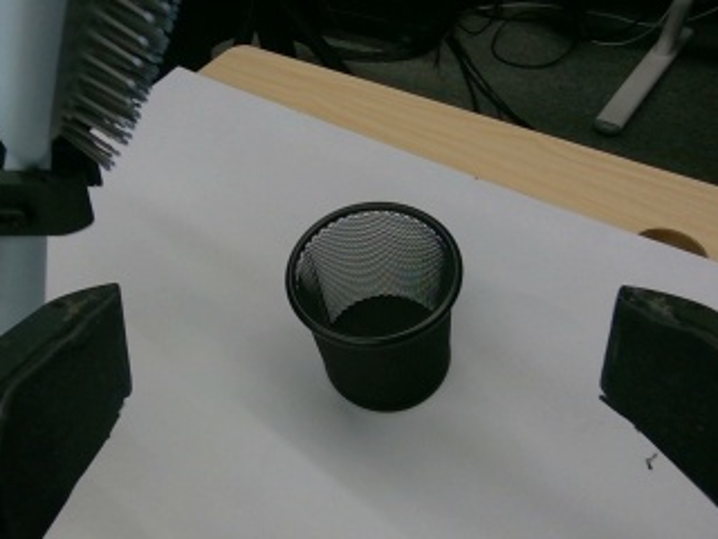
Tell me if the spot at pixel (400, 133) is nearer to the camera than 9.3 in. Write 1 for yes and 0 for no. 0
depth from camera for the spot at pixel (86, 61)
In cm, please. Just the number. 12.9
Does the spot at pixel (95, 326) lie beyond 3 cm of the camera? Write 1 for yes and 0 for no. 1
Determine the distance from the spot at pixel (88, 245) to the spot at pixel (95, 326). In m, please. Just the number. 0.405
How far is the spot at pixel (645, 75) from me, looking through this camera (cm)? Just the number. 140.7
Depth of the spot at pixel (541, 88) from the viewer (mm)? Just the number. 1487
